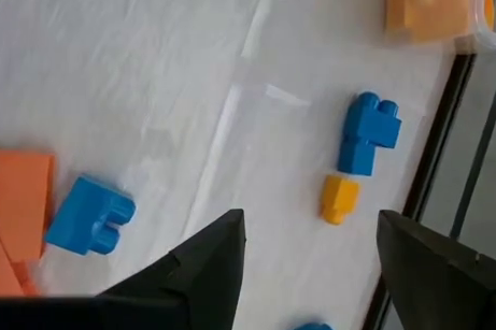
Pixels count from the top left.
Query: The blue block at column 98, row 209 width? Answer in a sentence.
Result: Side to side, the width of the blue block at column 98, row 209 is about 5.5 centimetres.
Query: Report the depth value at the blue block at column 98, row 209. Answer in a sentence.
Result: The camera is separated from the blue block at column 98, row 209 by 31.6 centimetres.
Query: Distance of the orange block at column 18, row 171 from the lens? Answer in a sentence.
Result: In camera coordinates, the orange block at column 18, row 171 has a depth of 28.9 centimetres.
